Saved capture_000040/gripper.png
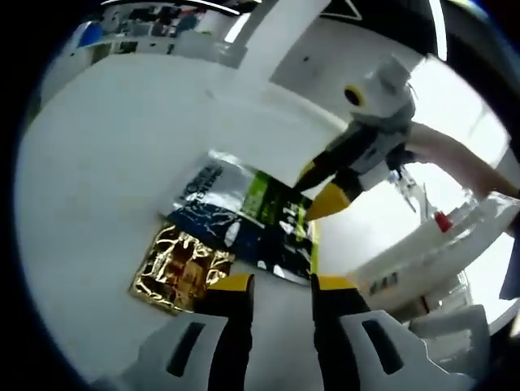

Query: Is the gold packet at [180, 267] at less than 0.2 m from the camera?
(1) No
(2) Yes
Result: (2)
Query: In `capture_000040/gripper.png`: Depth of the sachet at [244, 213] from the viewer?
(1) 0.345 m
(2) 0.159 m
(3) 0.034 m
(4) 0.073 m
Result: (2)
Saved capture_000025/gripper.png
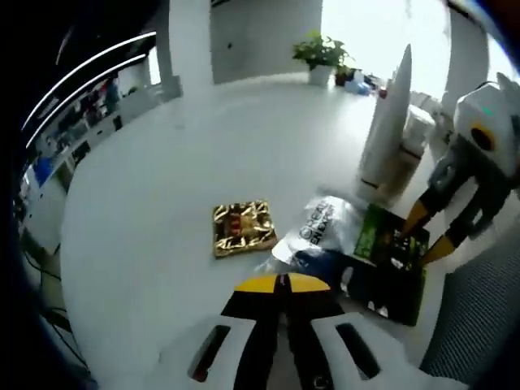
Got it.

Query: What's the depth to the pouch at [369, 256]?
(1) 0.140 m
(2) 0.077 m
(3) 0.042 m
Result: (1)
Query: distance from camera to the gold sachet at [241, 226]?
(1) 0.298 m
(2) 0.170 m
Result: (2)
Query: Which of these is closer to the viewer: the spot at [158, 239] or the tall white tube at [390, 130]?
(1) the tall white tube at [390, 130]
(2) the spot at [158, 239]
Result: (1)
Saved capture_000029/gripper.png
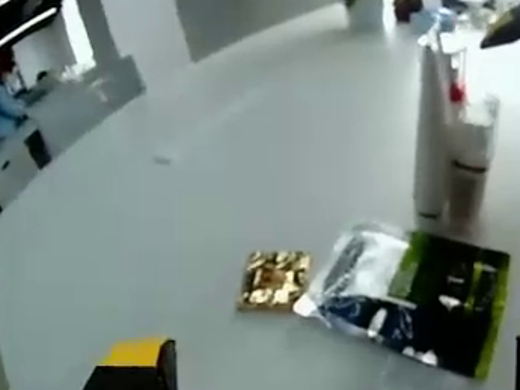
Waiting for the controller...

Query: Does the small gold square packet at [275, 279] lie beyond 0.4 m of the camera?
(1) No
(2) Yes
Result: (1)
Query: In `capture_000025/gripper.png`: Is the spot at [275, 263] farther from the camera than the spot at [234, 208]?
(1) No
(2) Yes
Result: (1)
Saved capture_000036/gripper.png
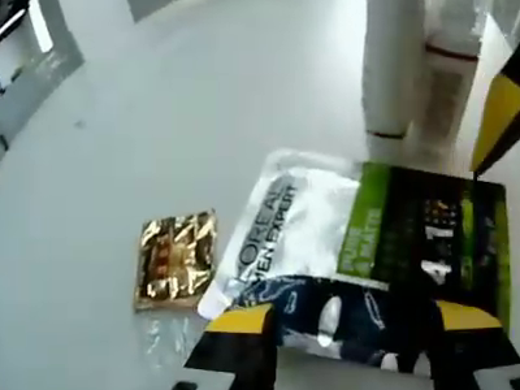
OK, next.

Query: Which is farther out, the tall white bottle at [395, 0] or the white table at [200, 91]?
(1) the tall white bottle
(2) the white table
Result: (2)
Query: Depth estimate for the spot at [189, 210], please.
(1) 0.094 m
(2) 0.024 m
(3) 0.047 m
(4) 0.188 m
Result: (4)
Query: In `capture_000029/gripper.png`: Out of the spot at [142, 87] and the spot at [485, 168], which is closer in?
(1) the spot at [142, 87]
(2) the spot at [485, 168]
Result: (2)
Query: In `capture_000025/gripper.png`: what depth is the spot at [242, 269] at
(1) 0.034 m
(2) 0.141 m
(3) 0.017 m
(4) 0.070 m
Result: (2)
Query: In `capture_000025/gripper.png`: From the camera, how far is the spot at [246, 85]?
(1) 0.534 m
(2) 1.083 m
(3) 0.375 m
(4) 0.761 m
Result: (4)
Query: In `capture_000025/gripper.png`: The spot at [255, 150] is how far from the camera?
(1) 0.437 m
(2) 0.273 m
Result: (2)
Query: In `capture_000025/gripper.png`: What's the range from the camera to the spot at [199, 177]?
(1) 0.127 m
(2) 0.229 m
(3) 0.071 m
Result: (2)
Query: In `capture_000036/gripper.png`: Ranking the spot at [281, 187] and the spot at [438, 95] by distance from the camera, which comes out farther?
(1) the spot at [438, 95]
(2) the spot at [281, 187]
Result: (2)
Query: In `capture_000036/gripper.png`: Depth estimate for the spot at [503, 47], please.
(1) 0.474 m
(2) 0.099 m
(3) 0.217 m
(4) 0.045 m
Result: (3)
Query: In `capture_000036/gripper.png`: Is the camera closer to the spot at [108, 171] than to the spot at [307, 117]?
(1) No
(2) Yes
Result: (1)
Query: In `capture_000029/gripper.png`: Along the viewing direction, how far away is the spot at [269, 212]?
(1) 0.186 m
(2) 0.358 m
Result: (2)
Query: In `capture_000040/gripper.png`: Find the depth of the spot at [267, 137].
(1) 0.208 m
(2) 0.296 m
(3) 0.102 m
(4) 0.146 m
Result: (2)
